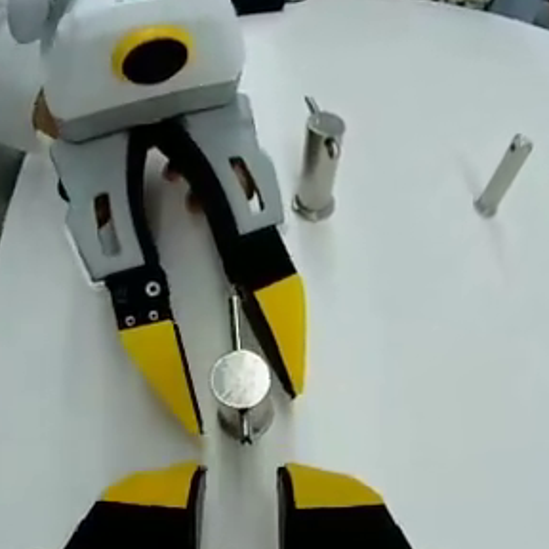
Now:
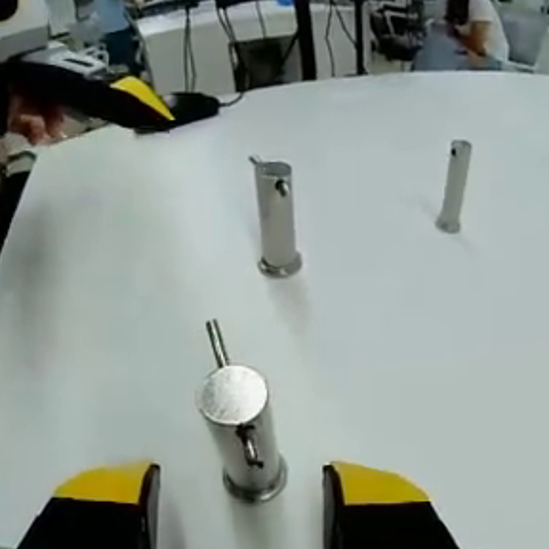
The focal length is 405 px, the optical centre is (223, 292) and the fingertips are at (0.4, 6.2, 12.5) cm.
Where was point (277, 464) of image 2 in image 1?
[266, 413]
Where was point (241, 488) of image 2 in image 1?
[231, 428]
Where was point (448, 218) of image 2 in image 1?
[488, 201]
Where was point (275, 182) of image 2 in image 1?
[325, 138]
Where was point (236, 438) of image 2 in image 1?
[236, 411]
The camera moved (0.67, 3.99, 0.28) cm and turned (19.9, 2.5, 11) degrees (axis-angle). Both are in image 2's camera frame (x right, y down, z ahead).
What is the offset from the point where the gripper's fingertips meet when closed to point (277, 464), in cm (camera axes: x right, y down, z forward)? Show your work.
Match in image 1: (266, 413)
Lens distortion: large, but it mostly cancels out here
Corrected for the turn = (266, 413) rotated by (-19.9, -2.5, -11) degrees = (296, 578)
Parallax in y = 578 - 464 = 114 px
Pixels from centre = 578 - 292 = 286 px
Depth = (focal length × move down - pixels from centre × move ahead) / parallax = (405 × 3.99 - 286 × 0.28) / 114 = (1615.95 - 80.08) / 114 = 1535.87 / 114 = 13.5 cm
Right of the camera ≈ 1.9 cm
Down from the camera ≈ 6.1 cm
From the fingertips = (right, down, depth) - fingertips = (1.9, 6.1, 13.5) - (0.4, 6.2, 12.5) = (1.5, -0.1, 1.0) cm
Would the fingertips close on that exact spot? maybe
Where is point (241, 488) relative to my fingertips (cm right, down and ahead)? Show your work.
Match in image 1: (231, 428)
Lens distortion: too large to triangulate
Estimated depth ≈ 13.9 cm
Right of the camera ≈ 0.7 cm
Down from the camera ≈ 7.3 cm
From the fingertips = (right, down, depth) - fingertips = (0.7, 7.3, 13.9) - (0.4, 6.2, 12.5) = (0.3, 1.1, 1.4) cm
Would the fingertips close on that exact spot? maybe
